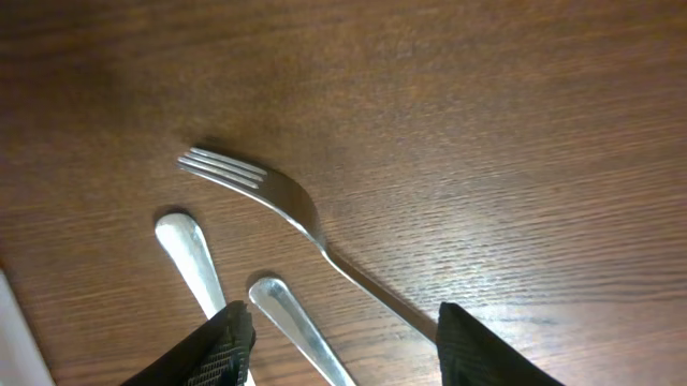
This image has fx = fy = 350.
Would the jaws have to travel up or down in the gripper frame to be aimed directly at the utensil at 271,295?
down
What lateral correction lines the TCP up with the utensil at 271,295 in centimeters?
left by 3.5 centimetres
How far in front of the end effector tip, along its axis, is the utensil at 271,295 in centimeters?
~6.5 centimetres
